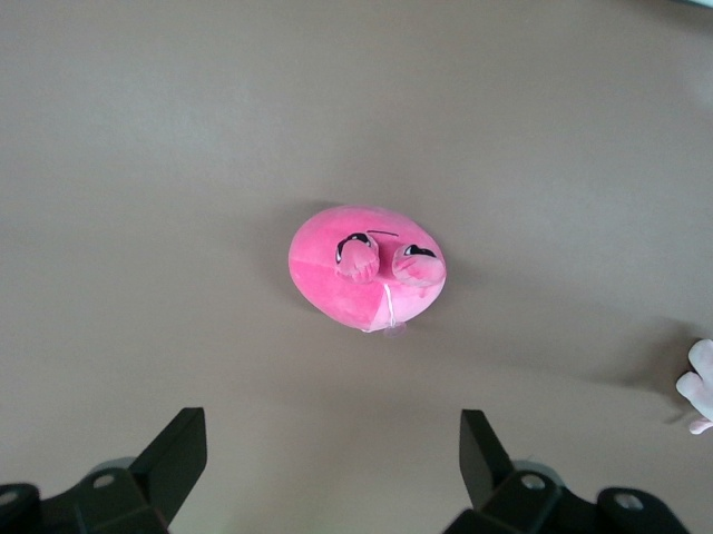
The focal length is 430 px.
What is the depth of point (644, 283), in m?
0.638
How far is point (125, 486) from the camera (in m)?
0.103
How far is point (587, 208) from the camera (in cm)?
61.0
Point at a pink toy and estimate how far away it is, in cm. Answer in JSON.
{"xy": [365, 267], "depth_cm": 41.0}
